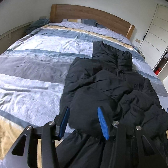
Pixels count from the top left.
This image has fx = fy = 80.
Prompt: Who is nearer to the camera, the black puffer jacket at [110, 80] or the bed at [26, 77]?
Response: The black puffer jacket.

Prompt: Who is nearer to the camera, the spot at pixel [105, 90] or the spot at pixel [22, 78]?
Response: The spot at pixel [105, 90].

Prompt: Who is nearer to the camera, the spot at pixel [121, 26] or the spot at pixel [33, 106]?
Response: The spot at pixel [33, 106].

